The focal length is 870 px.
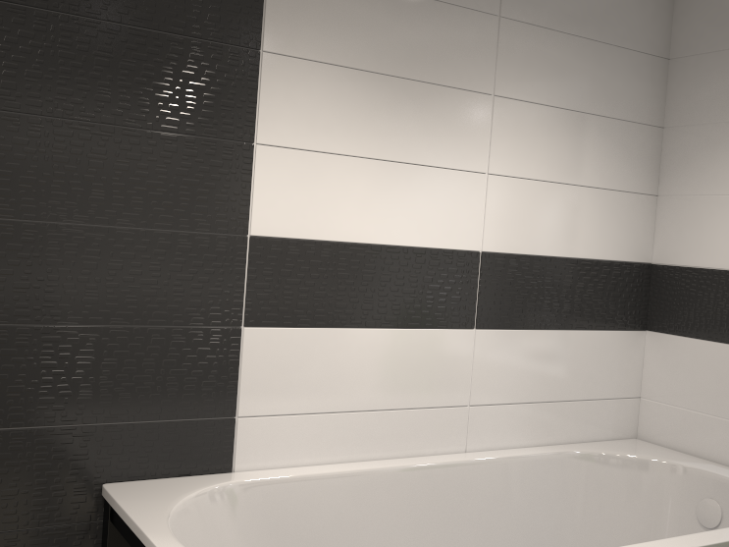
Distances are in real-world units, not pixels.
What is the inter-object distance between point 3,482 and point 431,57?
1.86m

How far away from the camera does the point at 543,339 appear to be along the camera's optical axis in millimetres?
3298

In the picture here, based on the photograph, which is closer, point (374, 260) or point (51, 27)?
point (51, 27)

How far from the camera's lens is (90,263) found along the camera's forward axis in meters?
2.43

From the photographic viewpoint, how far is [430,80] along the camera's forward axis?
295 centimetres

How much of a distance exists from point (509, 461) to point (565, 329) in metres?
0.57

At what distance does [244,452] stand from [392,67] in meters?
1.33

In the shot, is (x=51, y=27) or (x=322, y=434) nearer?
(x=51, y=27)

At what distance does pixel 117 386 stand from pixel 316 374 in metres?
0.64

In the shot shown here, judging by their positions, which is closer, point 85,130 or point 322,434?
point 85,130

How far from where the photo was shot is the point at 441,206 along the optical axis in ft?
9.89

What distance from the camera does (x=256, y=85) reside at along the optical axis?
2.64 meters

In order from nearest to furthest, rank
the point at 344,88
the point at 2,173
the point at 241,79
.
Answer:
the point at 2,173
the point at 241,79
the point at 344,88

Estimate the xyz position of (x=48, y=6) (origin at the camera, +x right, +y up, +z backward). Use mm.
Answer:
(-837, 708, -2329)

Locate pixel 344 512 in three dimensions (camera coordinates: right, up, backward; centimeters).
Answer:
(-6, -76, -279)

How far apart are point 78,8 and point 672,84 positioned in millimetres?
2333

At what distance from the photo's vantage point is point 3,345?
2335mm

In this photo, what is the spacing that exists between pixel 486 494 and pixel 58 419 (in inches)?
58.5

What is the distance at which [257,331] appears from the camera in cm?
270

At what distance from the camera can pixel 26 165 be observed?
2.33 meters

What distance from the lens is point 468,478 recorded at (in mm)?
3041

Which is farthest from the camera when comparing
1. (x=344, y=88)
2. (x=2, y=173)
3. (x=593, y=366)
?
(x=593, y=366)

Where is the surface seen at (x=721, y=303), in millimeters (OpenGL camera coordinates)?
(1358, -116, -3272)
